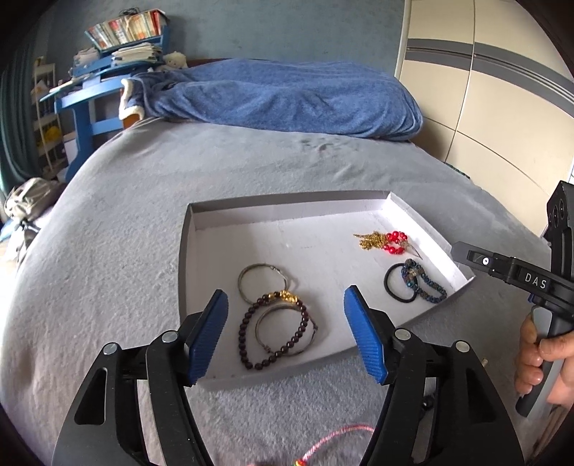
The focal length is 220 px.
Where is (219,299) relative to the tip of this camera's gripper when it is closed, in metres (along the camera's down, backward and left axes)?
(-0.003, 0.025, 0.034)

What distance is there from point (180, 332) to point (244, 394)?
0.083 meters

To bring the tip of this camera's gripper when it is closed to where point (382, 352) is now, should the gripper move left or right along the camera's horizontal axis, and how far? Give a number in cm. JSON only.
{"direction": "right", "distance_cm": 3.5}

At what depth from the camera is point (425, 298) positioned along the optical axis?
0.651 ft

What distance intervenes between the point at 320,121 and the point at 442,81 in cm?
124.5

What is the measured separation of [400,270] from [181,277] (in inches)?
8.80

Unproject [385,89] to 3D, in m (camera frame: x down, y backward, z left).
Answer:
(-0.700, -0.795, -0.464)

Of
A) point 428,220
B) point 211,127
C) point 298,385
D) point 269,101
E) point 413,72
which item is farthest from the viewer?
point 413,72

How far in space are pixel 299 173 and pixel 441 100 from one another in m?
1.582

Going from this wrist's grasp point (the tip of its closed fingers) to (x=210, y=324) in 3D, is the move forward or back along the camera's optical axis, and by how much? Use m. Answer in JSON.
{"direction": "back", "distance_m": 0.042}

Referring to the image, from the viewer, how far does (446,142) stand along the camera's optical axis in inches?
46.24

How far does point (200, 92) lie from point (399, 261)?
35.35 inches

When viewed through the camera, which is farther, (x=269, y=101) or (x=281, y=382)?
(x=269, y=101)

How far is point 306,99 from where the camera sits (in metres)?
0.787

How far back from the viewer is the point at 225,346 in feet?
0.483

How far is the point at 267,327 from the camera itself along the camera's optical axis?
0.540 feet

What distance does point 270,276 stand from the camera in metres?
0.208

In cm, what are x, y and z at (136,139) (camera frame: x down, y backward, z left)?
(-26.9, -46.4, 41.7)

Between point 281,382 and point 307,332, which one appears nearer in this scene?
point 281,382

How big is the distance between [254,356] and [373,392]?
0.313 feet

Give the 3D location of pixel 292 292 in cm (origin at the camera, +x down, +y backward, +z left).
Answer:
(5.0, -19.5, -0.5)

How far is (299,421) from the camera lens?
10.9 centimetres

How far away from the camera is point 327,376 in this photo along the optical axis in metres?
0.137

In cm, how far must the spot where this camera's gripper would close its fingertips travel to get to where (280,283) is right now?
7.2

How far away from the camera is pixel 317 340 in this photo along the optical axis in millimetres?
161

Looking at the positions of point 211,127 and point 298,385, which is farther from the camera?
point 211,127

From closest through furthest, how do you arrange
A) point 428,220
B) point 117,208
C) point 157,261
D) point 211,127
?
point 157,261
point 117,208
point 428,220
point 211,127
